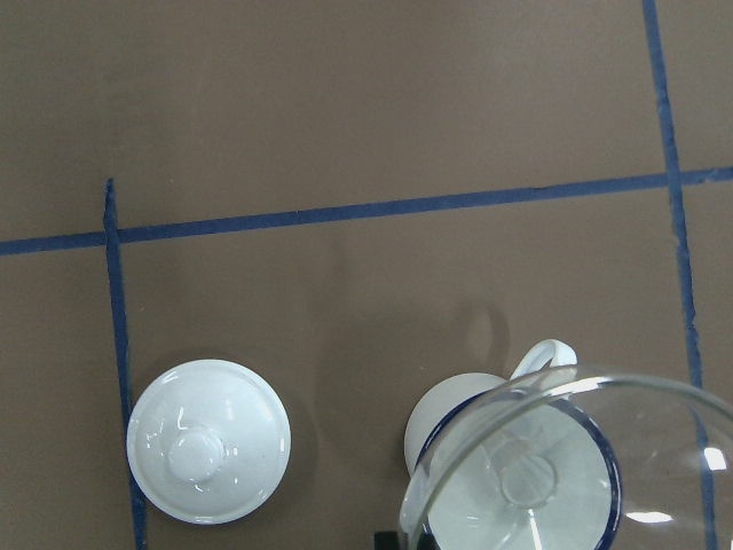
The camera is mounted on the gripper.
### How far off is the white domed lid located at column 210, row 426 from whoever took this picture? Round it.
That's 33 centimeters.

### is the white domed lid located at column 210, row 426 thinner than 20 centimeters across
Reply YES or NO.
YES

